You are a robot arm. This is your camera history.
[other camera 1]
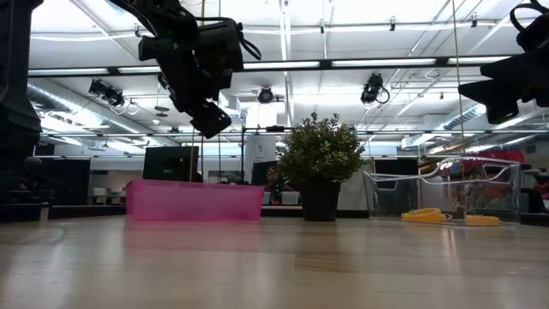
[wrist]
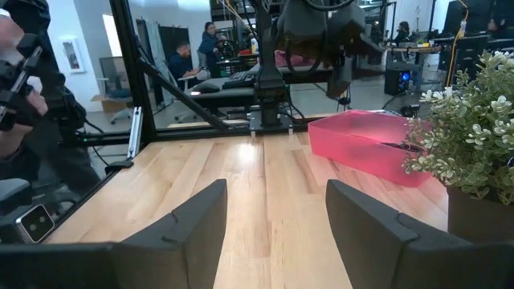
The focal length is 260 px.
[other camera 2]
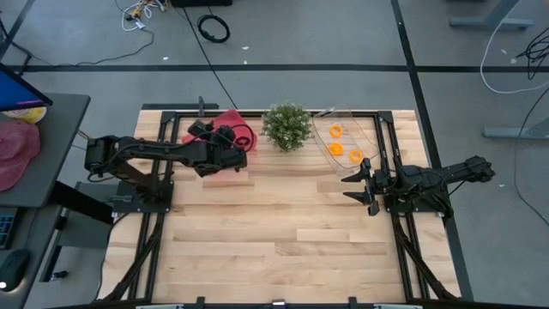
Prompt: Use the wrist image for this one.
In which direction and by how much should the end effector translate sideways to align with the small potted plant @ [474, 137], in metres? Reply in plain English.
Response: 0.19 m right, approximately.

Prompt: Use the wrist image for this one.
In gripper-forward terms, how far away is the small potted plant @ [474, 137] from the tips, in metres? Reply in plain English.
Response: About 0.12 m.

